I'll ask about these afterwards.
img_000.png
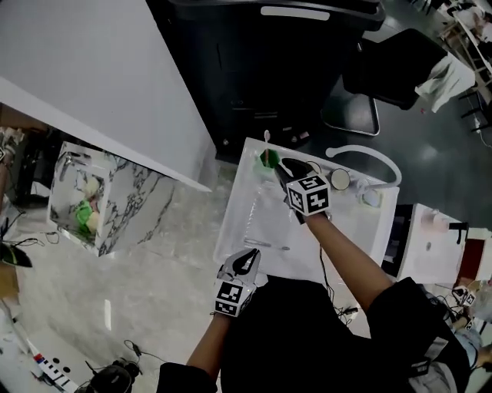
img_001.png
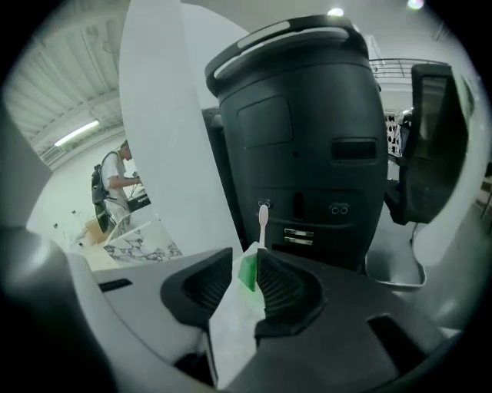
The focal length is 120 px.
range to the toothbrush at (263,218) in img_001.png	17.3 cm.
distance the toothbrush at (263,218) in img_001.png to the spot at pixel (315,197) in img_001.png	20.4 cm.
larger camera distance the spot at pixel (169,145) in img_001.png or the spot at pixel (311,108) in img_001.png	The spot at pixel (169,145) in img_001.png.
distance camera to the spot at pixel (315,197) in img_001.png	28.8 cm.
